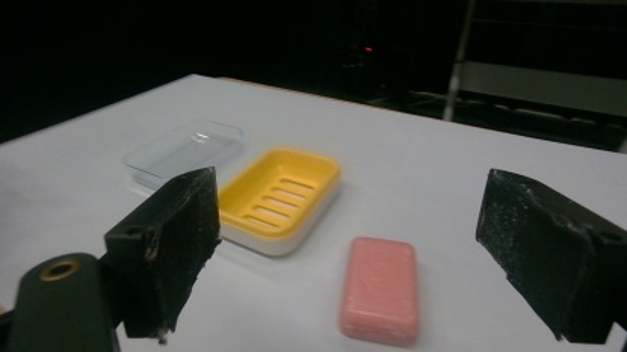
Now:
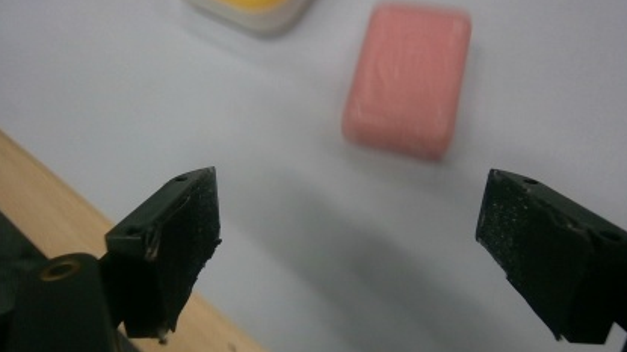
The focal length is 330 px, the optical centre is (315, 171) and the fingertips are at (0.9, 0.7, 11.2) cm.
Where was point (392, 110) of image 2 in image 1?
[375, 305]
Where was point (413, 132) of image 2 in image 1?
[392, 321]
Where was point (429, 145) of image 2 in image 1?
[405, 330]
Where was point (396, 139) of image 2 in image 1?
[381, 327]
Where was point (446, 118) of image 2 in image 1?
[413, 310]
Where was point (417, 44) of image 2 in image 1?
[384, 261]
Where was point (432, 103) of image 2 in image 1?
[402, 300]
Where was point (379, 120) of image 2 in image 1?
[367, 312]
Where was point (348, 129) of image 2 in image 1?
[344, 322]
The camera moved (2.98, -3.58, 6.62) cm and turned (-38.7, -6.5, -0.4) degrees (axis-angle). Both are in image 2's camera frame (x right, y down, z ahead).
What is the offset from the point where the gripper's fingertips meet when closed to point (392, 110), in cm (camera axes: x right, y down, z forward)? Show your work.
Match in image 1: (375, 305)
Lens distortion: small
Corrected for the turn = (375, 305) rotated by (38.7, 6.5, 0.4) degrees = (413, 73)
Shift in y = 73 − 110 = -37 px
Pixels from centre = 73 − 171 = -98 px
Depth = (focal length × move down − pixels from centre × move ahead) ÷ shift = (330 × (-3.58) − (-98) × 6.62) ÷ (-37) = (-1181.4 − (-648.76)) ÷ (-37) = -532.64 ÷ (-37) = 14.4 cm
Right of the camera = (x − centre x) × depth ÷ focal length = (392 − 315) × 14.4 ÷ 330 = 3.4 cm
Down from the camera = (y − centre y) × depth ÷ focal length = (110 − 171) × 14.4 ÷ 330 = -2.7 cm
From the fingertips = (right, down, depth) − fingertips = (3.4, -2.7, 14.4) − (0.9, 0.7, 11.2) = (2.5, -3.4, 3.2) cm
Is that point where the fingertips would close? no
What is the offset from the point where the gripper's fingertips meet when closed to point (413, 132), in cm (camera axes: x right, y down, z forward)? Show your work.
Match in image 1: (392, 321)
Lens distortion: small
Corrected for the turn = (392, 321) rotated by (38.7, 6.5, 0.4) degrees = (428, 89)
Shift in y = 89 − 132 = -43 px
Pixels from centre = 89 − 171 = -82 px
Depth = (focal length × move down − pixels from centre × move ahead) ÷ shift = (330 × (-3.58) − (-82) × 6.62) ÷ (-43) = (-1181.4 − (-542.84)) ÷ (-43) = -638.56 ÷ (-43) = 14.9 cm
Right of the camera = (x − centre x) × depth ÷ focal length = (413 − 315) × 14.9 ÷ 330 = 4.4 cm
Down from the camera = (y − centre y) × depth ÷ focal length = (132 − 171) × 14.9 ÷ 330 = -1.8 cm
From the fingertips = (right, down, depth) − fingertips = (4.4, -1.8, 14.9) − (0.9, 0.7, 11.2) = (3.5, -2.5, 3.7) cm
Is that point where the fingertips would close? no
